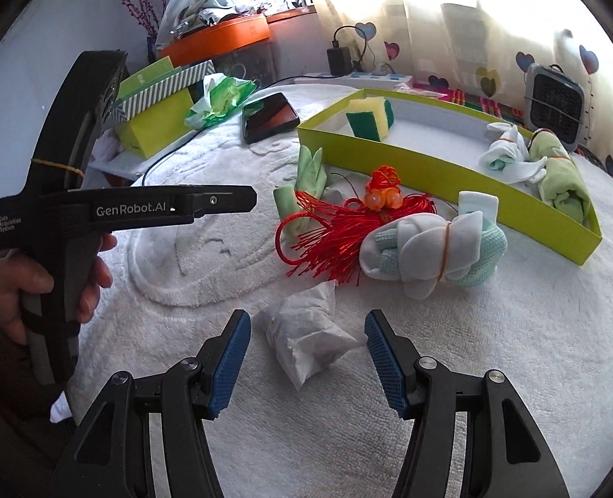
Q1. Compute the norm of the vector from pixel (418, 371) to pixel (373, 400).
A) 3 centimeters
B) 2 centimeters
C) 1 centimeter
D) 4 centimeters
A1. D)

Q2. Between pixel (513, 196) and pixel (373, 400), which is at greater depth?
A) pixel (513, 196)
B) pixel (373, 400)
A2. A)

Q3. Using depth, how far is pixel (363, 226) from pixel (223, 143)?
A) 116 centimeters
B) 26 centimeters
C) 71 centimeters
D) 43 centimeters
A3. B)

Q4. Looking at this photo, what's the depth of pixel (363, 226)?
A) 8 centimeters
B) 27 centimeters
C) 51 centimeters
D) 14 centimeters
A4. D)

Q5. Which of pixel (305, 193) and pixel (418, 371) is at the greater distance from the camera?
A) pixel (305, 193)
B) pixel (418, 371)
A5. A)

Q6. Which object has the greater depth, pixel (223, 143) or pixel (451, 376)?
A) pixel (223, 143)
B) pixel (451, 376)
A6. A)

